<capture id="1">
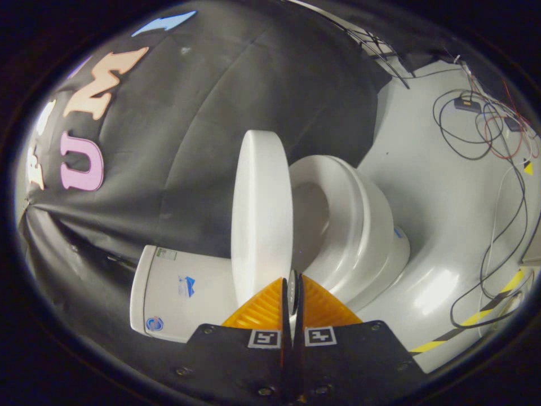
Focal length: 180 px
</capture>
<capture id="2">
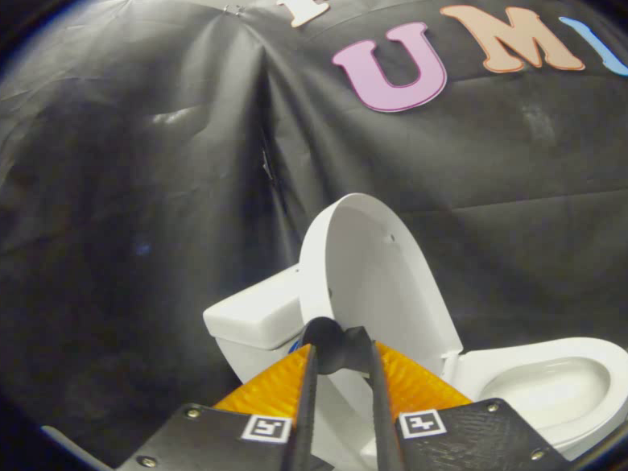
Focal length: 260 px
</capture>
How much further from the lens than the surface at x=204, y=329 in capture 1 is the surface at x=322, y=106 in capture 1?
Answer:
approx. 28.5 cm
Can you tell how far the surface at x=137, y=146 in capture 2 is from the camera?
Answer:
approx. 30.1 cm
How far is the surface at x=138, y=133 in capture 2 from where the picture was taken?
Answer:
approx. 30.0 cm
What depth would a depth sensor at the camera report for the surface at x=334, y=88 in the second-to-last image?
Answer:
approx. 33.4 cm
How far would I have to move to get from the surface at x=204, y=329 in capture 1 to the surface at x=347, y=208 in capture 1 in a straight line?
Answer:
approx. 13.1 cm
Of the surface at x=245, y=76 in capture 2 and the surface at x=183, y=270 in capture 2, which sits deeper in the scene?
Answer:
the surface at x=245, y=76 in capture 2
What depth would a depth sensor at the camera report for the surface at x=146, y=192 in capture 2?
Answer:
approx. 31.4 cm
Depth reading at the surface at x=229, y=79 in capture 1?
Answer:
approx. 27.4 cm
